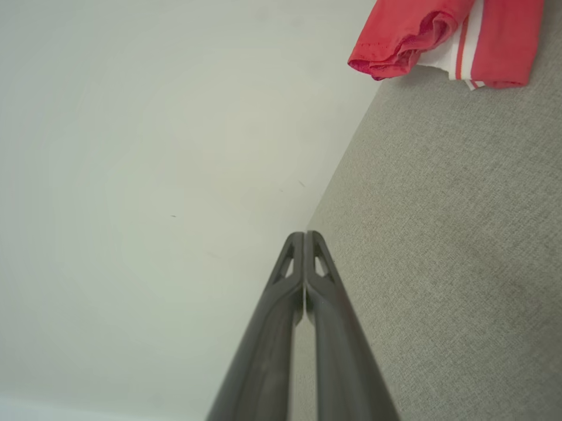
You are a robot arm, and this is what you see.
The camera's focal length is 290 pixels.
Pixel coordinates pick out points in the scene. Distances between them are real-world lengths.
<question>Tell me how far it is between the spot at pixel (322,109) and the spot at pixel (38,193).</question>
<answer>50.6 cm.</answer>
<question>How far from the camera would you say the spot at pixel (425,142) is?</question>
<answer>25.4 cm.</answer>
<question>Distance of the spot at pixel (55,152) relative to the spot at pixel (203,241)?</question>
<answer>27.2 cm.</answer>
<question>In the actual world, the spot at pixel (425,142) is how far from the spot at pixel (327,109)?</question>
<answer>30.7 cm.</answer>
